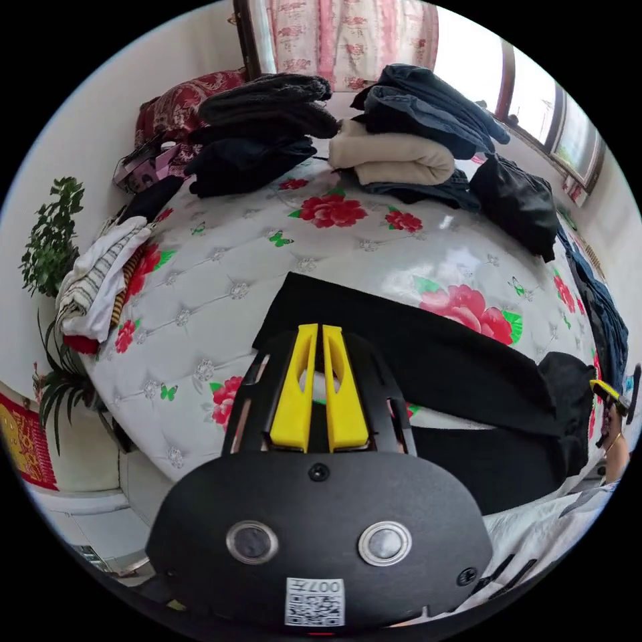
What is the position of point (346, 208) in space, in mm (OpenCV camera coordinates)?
(50, -245, 353)

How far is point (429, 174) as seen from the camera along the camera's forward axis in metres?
0.294

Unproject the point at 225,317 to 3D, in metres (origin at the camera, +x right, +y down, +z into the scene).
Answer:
(-0.146, -0.012, 0.262)

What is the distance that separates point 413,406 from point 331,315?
6.16 inches

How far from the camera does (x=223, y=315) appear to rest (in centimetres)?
26.4

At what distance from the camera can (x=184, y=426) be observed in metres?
0.194

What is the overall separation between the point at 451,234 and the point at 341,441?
0.437 meters

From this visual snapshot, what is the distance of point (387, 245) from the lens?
0.303 meters

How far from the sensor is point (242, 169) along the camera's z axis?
0.307 meters

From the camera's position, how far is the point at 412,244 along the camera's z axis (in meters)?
0.303

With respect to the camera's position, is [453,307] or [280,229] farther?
[280,229]

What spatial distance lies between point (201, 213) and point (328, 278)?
432 millimetres

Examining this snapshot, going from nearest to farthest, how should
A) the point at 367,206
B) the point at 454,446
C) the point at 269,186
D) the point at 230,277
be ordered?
the point at 454,446
the point at 230,277
the point at 367,206
the point at 269,186

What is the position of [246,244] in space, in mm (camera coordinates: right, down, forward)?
(-145, -154, 324)

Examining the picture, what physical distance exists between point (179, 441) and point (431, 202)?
68.7cm

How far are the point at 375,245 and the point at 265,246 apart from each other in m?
0.197

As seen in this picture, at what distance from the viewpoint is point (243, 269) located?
0.977ft

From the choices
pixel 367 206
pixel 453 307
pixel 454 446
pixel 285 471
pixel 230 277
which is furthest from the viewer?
pixel 367 206

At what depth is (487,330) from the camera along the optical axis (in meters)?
0.225

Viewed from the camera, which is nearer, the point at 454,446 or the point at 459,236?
the point at 454,446

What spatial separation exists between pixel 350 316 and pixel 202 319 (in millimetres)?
228

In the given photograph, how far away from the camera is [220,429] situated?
196 millimetres

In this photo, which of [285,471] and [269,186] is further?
[269,186]
